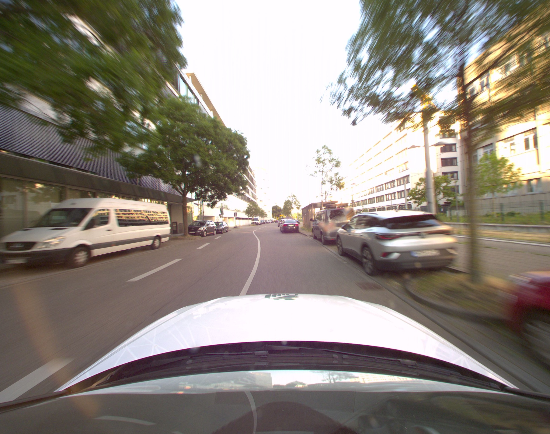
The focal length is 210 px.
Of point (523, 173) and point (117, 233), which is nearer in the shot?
point (117, 233)

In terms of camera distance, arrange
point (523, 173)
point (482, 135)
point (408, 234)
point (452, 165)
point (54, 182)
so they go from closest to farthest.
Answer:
point (482, 135) < point (408, 234) < point (54, 182) < point (523, 173) < point (452, 165)

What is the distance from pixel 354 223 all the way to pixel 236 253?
5217 mm

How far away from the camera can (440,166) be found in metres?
46.1

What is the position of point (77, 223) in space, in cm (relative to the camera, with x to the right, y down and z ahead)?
(-719, 26, 735)

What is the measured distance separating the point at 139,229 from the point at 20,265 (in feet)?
12.4

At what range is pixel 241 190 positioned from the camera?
19.6m

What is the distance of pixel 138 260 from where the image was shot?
27.4ft

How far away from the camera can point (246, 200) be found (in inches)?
2797

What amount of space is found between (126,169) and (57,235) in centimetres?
804

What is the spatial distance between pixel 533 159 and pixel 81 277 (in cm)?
3737

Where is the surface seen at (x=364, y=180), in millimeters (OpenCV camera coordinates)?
(29994, -12329, 72171)

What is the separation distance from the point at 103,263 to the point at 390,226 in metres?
9.90

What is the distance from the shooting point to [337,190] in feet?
54.7

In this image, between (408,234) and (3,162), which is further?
(3,162)

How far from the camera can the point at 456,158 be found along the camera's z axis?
152ft

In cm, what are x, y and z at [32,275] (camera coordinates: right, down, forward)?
(-743, 178, 620)

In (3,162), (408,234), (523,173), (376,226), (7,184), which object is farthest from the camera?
(523,173)

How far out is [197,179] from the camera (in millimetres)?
18075

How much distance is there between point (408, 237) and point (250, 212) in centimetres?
5294

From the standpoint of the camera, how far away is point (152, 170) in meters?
13.2

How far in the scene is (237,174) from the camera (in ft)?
58.6

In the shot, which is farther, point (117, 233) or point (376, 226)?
point (117, 233)
